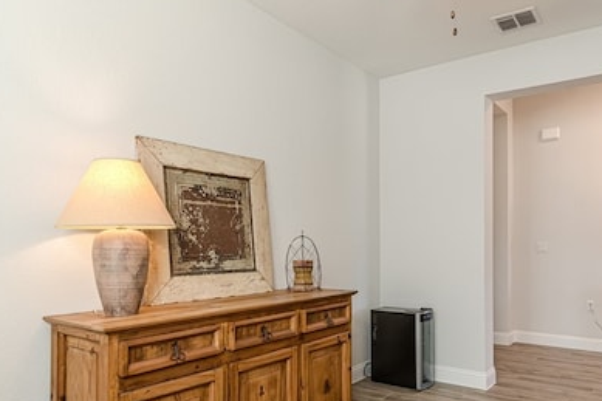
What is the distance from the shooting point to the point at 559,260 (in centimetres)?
460

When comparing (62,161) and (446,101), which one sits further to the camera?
(446,101)

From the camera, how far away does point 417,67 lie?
4.06m

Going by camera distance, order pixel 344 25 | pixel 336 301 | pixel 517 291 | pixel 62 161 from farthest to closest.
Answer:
pixel 517 291, pixel 344 25, pixel 336 301, pixel 62 161

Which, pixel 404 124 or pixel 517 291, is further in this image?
pixel 517 291

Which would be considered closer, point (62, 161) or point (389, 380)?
point (62, 161)

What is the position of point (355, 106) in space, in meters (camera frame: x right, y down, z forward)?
(0.53, -0.87, 4.11)

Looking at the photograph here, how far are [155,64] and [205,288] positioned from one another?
1.28m

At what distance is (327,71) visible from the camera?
3831 millimetres

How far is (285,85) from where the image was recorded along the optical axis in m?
3.44

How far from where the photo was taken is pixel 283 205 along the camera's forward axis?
3.34m

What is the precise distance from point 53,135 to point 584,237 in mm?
4861

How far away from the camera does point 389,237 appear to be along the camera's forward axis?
4.16m

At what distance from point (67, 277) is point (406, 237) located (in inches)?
108

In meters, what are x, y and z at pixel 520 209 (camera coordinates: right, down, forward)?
(2.72, 0.11, 4.99)

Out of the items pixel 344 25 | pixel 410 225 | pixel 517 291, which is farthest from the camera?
pixel 517 291

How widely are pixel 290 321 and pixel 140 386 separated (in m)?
0.90

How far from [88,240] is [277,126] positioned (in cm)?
154

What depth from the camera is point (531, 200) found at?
4.89 m

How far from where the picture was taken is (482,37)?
11.1ft

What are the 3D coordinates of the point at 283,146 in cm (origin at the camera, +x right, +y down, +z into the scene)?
(-10, -39, 338)

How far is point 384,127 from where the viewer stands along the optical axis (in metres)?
4.31

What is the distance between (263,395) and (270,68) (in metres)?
2.24
